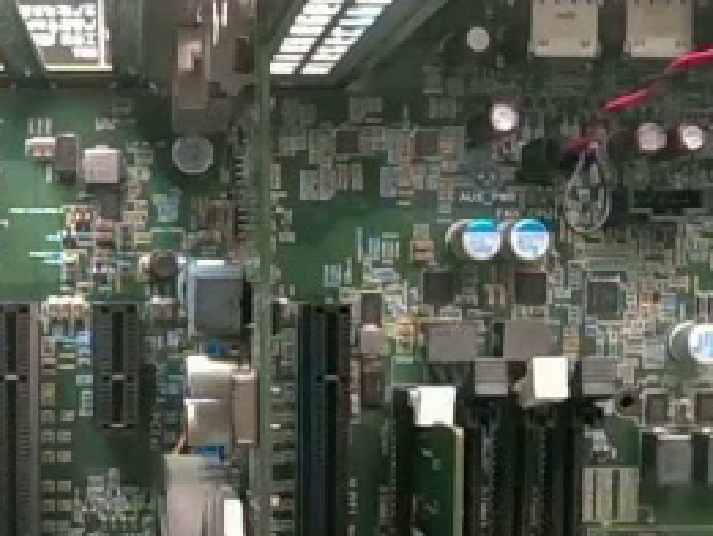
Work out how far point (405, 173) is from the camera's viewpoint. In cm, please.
about 22.2 centimetres
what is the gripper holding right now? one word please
nothing
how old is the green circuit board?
i can't tell its age from a photo.
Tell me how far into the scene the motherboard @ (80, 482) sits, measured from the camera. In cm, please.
about 20.8 centimetres
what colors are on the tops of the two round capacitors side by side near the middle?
blue and white
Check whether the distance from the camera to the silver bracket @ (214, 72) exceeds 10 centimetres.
yes
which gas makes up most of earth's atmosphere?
nitrogen
